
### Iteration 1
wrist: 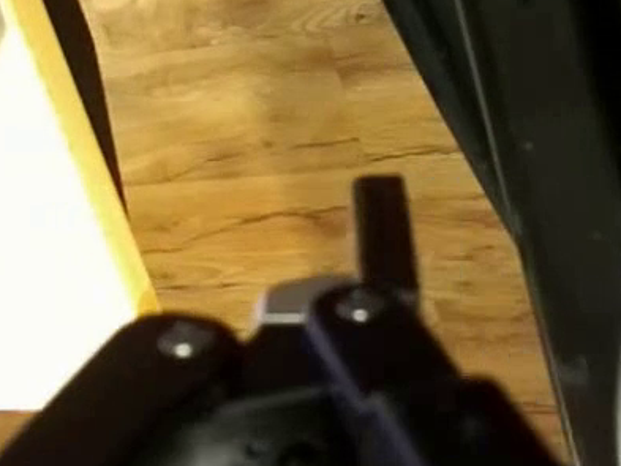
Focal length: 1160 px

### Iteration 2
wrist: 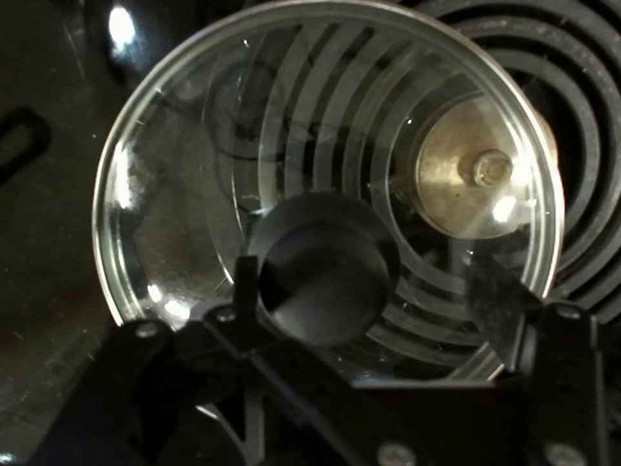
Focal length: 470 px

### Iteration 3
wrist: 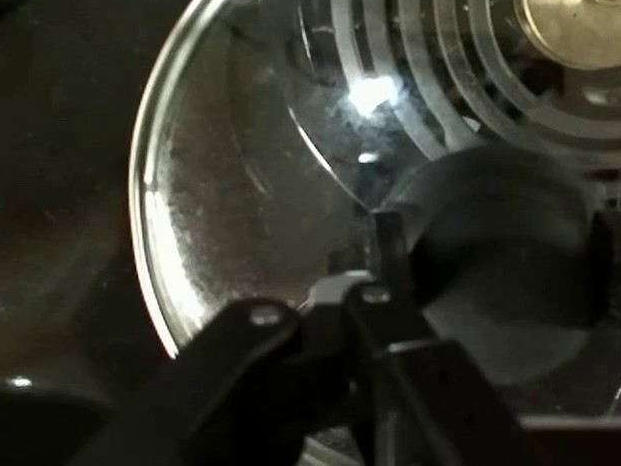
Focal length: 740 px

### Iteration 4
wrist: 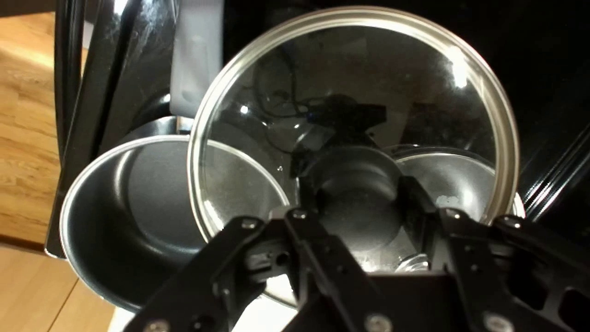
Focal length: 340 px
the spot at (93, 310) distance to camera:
117.7 cm.
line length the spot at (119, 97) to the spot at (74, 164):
8.6 cm.
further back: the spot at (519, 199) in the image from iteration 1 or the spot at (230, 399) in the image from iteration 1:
The spot at (519, 199) in the image from iteration 1.
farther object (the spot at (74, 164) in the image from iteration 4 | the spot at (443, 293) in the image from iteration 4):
The spot at (74, 164) in the image from iteration 4.
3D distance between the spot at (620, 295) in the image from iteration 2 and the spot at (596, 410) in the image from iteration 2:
16.8 cm.
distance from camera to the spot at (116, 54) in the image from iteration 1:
138.4 cm.
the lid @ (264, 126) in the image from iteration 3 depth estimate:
27.6 cm.
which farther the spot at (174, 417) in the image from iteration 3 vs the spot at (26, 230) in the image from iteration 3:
The spot at (26, 230) in the image from iteration 3.
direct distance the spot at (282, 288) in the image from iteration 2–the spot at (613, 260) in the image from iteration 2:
15.7 cm.
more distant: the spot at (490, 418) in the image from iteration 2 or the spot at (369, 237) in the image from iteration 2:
The spot at (369, 237) in the image from iteration 2.
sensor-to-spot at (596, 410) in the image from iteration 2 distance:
8.3 cm.
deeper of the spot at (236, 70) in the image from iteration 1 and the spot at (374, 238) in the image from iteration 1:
The spot at (236, 70) in the image from iteration 1.
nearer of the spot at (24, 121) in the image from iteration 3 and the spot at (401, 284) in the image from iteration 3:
The spot at (401, 284) in the image from iteration 3.
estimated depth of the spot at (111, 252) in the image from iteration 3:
30.5 cm.
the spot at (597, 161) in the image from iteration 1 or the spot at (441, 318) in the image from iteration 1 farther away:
The spot at (441, 318) in the image from iteration 1.
